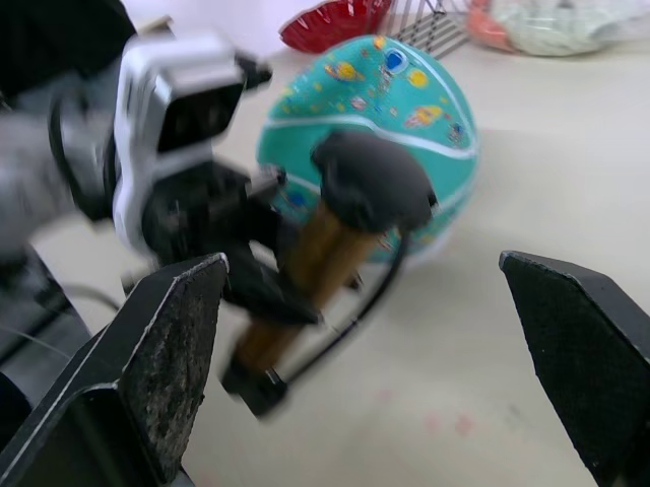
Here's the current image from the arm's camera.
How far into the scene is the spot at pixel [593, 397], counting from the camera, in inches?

~2.7 inches.

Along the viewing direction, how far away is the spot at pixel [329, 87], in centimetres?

~27.8 centimetres.

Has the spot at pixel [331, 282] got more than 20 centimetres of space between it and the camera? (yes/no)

No.

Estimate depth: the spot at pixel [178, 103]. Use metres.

~0.148 metres.

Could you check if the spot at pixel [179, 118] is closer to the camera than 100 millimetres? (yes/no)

No.

